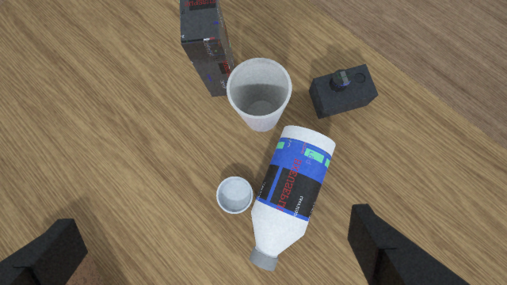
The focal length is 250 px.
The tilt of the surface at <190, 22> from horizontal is 0 degrees.
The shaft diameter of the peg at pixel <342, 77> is 0.8 in.
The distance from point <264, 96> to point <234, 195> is 5.3 in.
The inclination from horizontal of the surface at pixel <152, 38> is 0 degrees.
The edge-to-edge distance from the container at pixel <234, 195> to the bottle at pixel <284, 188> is 0.3 in.
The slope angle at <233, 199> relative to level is 0 degrees.
